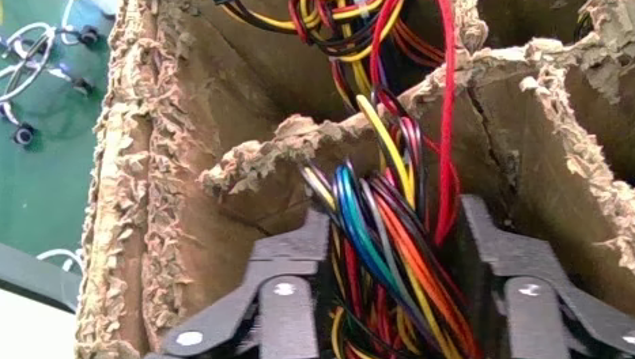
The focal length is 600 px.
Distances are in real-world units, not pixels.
Measure how far the spot at [272, 2] and the spot at [314, 97] are from each other.
approx. 1.5 inches
Determine the distance from the spot at [132, 327] to the spot at [83, 331].
approx. 0.4 inches
Let me know the depth of the box seen at [172, 129].
approx. 6.5 inches
